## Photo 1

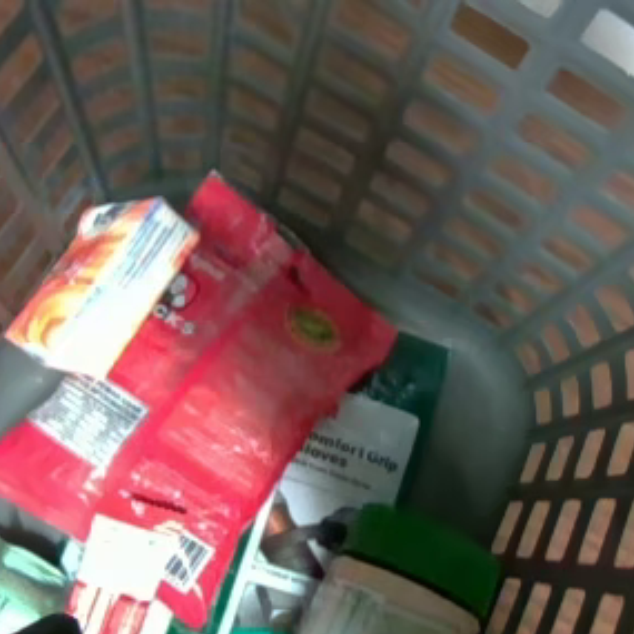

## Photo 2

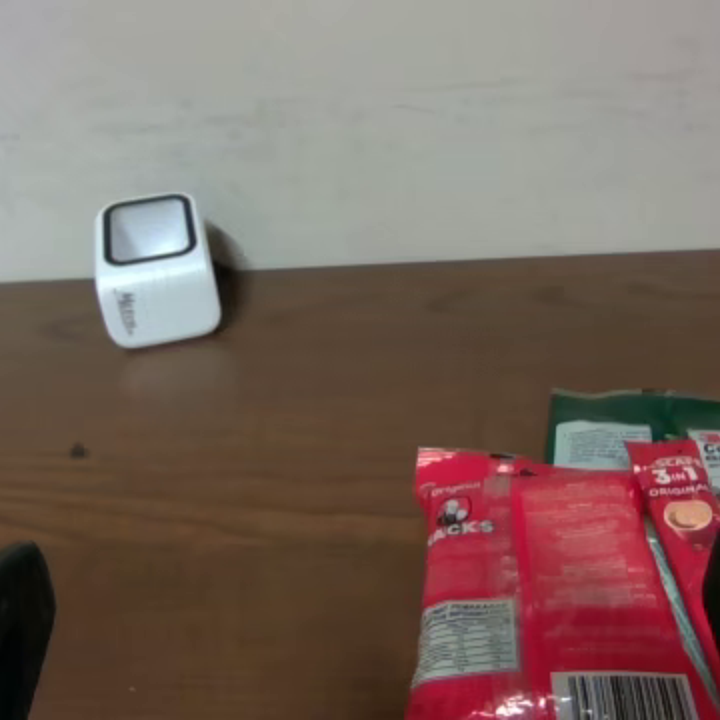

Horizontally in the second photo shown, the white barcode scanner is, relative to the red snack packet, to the left.
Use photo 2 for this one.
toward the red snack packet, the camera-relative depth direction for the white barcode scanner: closer
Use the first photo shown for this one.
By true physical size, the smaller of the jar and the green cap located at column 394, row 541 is the green cap.
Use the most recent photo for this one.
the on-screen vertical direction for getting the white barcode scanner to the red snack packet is down
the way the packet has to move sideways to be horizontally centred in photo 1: right.
